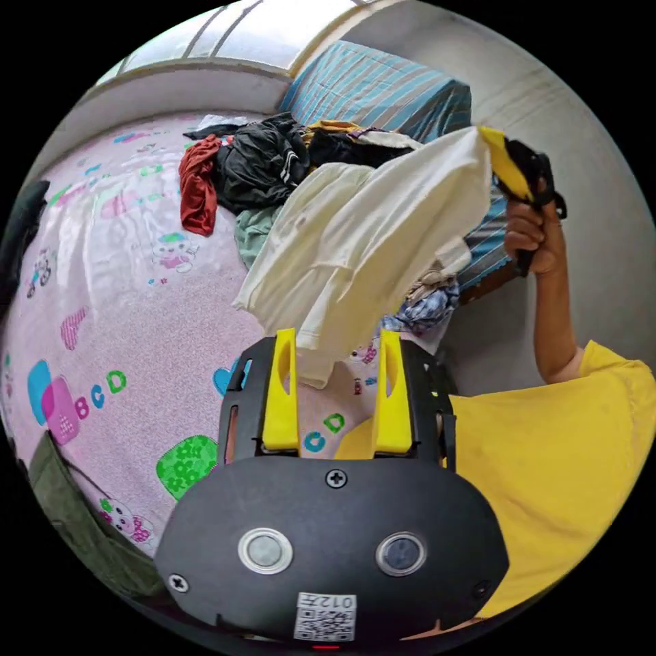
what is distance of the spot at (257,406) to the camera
Close to 7.4 centimetres.
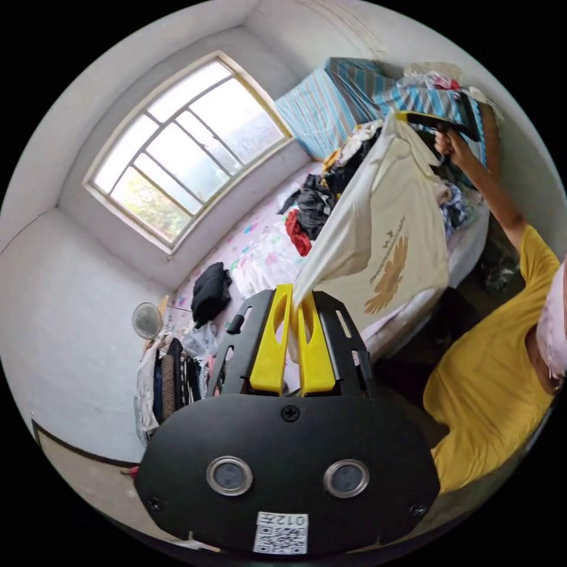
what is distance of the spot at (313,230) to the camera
Close to 127.7 centimetres.
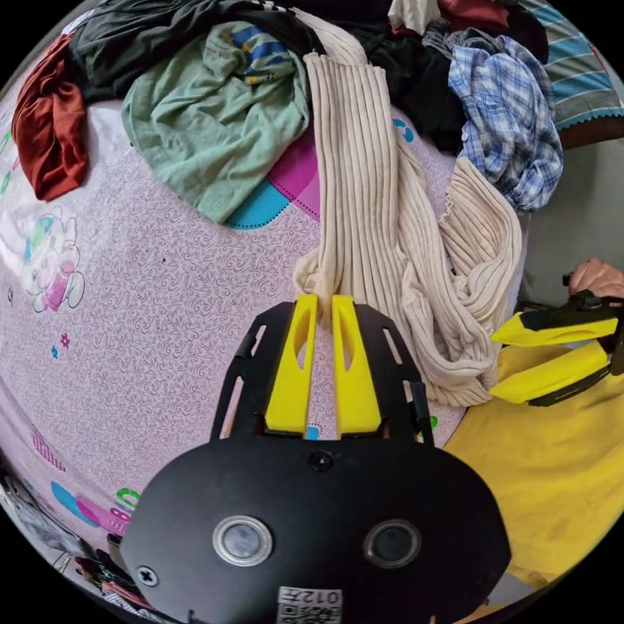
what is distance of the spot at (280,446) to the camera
Close to 5.2 centimetres.
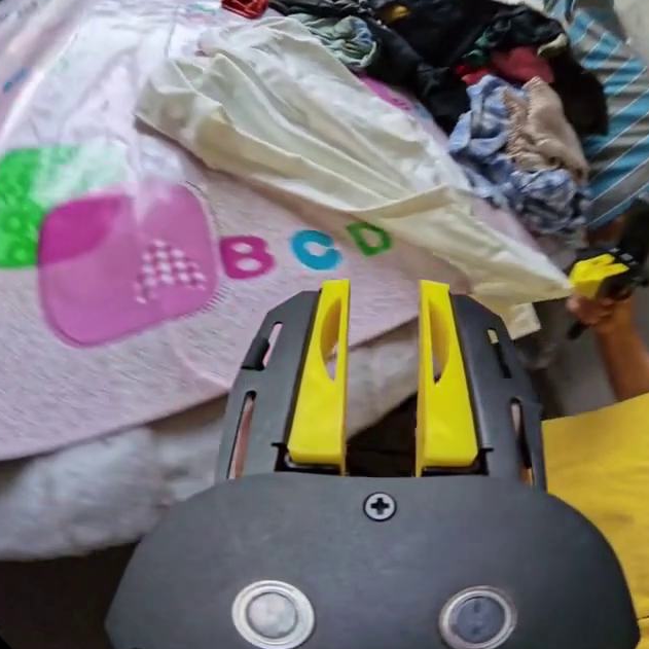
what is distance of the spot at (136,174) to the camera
Close to 23.7 centimetres.
